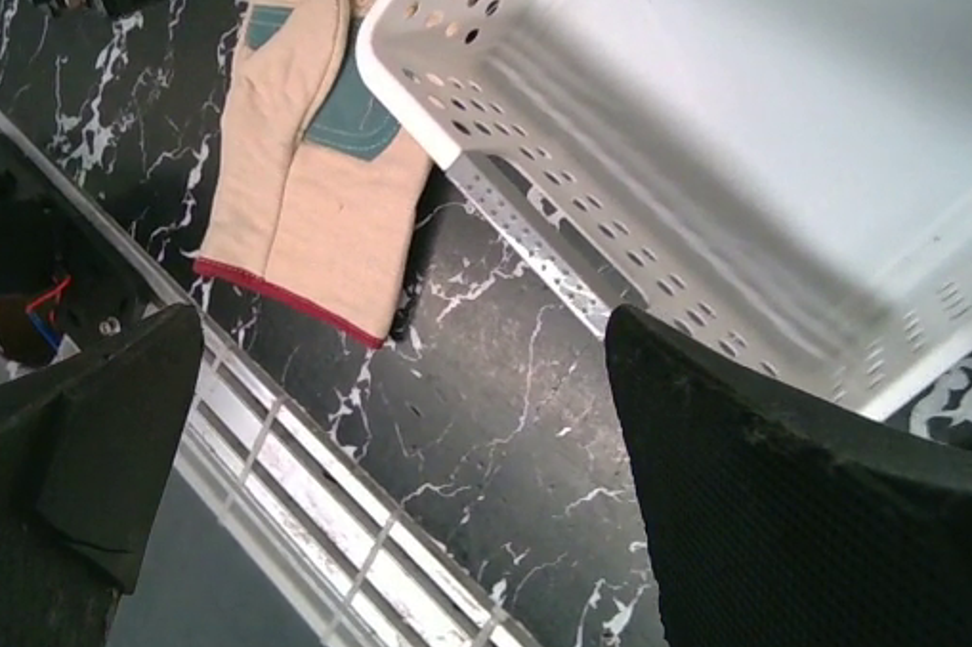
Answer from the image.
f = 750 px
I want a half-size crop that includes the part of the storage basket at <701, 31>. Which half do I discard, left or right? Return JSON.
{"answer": "left"}
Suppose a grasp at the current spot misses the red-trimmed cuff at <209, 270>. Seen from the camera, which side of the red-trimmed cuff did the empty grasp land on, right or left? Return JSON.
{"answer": "right"}
